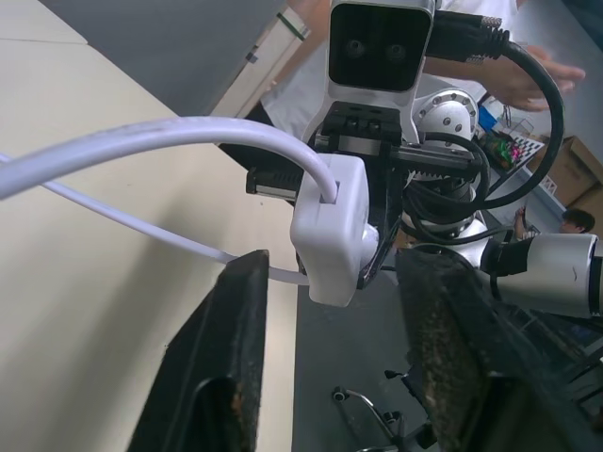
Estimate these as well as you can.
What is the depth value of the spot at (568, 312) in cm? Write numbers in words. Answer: Twenty-nine centimetres
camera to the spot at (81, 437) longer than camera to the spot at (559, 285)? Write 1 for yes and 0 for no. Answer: 0
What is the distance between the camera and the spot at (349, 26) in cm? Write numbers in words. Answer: Fifteen centimetres
